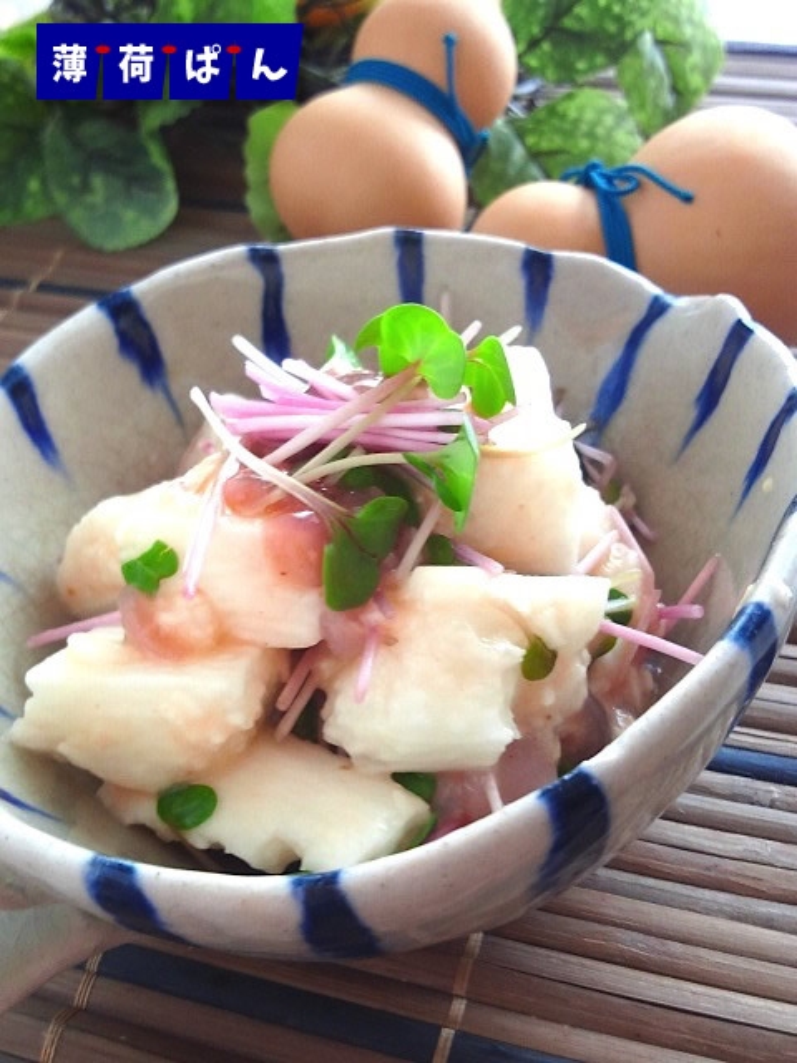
Query: Measure how far the green leaf at (108, 178) and the green microgreen at (361, 552) are from each other. Tell me briefly.
Result: About 0.176 m apart.
Query: camera to the white yam chunk at (293, 808) distance pls
Tell me briefly.
Result: Approximately 0.203 m.
Query: how far away is pixel (354, 708) from the white yam chunk at (293, 808)
Tell me briefly.
Result: Straight line: 0.013 m.
Query: How far does the green microgreen at (361, 552) lie from the point of view of this shot? Answer in a sentence.
Result: The depth is 0.208 m.
Query: If I drew a straight line from pixel (621, 391) to pixel (108, 369), how long would it be? Tell me briefly.
Result: About 0.074 m.
Query: I want to know how far the green leaf at (108, 178) is from the camera. Tell me briefly.
Result: Maybe 0.360 m.
Query: Depth reading at pixel (621, 391)? Answer in a sentence.
Result: I'd say 0.257 m.
Query: Depth check: which is nearer the camera, pixel (108, 369) or pixel (392, 520)? Tell me briefly.
Result: Going with pixel (392, 520).
